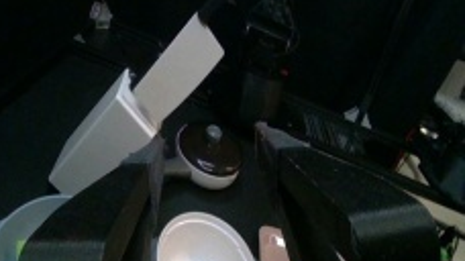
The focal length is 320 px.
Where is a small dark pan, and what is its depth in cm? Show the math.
Position in the image: (211, 149)
Endpoints: (176, 144), (240, 166)
Size in the image = √((240 − 176)² + (166 − 144)²) = 68 px
Physical size ≈ 11.5 cm
Distance = focal length × physical size ÷ size in the image = 320 × 11.5 ÷ 68 = 54.1 cm
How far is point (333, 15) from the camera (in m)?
0.950
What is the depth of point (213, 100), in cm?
76.8
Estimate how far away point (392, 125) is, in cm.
105.6
